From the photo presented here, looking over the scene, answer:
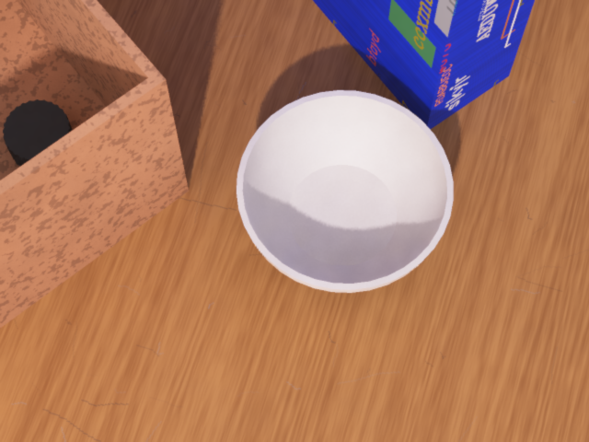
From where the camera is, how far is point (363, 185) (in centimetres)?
62.2

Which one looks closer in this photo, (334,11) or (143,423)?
(143,423)

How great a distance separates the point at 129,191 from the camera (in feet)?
1.891

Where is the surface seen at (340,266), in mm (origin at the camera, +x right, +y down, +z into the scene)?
(23, 23, 605)

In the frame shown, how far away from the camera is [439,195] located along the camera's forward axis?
23.37 inches

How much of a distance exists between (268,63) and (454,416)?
213 mm

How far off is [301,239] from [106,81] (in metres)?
0.125

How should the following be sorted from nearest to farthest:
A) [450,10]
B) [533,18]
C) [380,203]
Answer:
1. [450,10]
2. [380,203]
3. [533,18]

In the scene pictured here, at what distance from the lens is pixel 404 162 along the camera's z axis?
61.5cm

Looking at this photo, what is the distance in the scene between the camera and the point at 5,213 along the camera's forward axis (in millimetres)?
509

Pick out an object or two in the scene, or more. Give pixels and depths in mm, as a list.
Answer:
- bowl (344, 191): 621 mm

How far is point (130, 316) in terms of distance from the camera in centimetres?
60.0

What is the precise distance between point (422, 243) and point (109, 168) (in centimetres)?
15.7

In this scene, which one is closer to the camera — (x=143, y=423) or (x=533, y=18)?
(x=143, y=423)

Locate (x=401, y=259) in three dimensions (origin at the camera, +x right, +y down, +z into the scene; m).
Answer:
(0.053, 0.019, 0.595)

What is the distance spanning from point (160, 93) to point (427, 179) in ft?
0.503

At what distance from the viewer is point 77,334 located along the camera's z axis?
597 mm

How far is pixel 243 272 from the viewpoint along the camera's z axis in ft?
1.998
